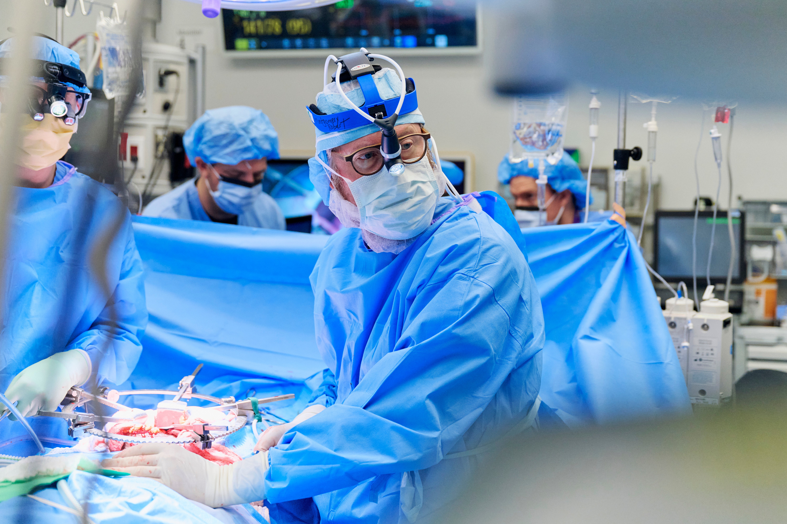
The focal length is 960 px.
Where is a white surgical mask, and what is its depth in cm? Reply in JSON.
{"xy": [396, 199], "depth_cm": 162.5}
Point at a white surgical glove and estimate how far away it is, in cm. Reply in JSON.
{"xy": [194, 473], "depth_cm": 148.8}
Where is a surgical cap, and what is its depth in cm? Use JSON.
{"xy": [346, 137], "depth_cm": 163.3}
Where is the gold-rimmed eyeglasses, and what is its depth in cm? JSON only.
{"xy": [376, 159], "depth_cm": 165.0}
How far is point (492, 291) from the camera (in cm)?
152.6
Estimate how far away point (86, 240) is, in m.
1.012
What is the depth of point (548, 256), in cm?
228.2
